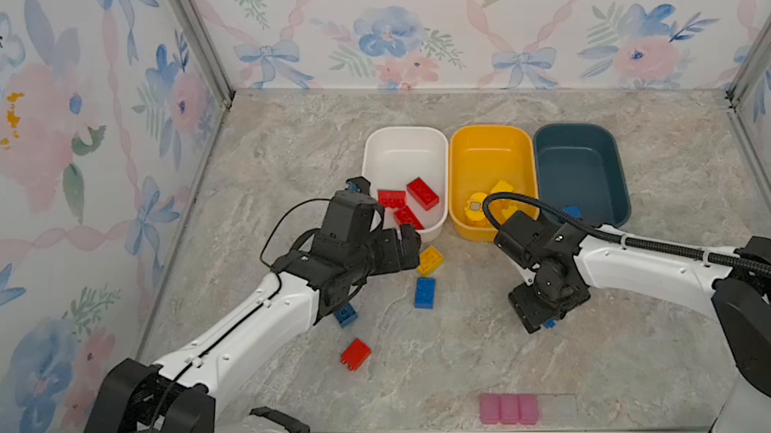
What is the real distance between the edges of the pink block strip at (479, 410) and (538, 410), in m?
0.091
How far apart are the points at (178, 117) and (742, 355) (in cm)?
104.3
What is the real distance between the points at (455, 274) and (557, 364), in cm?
22.3
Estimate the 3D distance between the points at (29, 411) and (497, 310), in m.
0.662
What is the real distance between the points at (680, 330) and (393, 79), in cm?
77.8
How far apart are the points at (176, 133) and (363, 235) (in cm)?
58.9
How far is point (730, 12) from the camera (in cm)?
110.3
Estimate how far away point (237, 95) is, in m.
1.239
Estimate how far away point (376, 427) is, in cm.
79.7
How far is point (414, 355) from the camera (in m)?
0.861
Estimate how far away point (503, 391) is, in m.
0.828
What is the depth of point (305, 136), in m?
1.149
